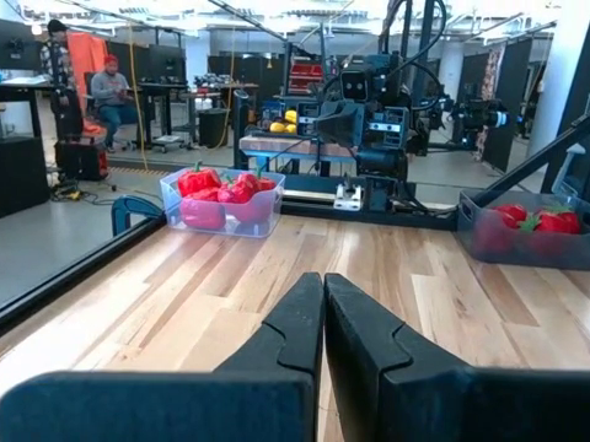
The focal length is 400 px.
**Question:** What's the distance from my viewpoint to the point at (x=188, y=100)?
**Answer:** 5.35 meters from the camera.

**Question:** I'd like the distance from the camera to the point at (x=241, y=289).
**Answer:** About 0.49 meters.

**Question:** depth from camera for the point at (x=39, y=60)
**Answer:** Depth: 3.57 meters.

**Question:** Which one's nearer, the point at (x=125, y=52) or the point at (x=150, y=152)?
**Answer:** It's the point at (x=125, y=52).

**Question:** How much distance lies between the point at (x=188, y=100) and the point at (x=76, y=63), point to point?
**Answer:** I'd say 1.48 meters.

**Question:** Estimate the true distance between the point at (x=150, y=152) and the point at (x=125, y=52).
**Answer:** Roughly 1.32 meters in a straight line.

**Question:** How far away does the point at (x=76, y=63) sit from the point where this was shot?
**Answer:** Close to 4.16 meters.

